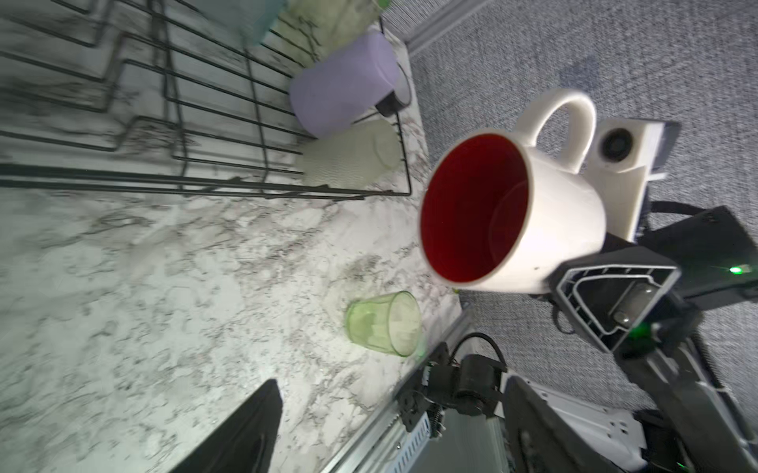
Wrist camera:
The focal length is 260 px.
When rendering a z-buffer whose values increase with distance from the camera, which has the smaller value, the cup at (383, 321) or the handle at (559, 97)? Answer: The handle
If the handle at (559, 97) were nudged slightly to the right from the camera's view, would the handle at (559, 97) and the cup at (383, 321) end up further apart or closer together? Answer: Further apart
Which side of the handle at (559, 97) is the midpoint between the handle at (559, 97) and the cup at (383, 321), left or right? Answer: Left
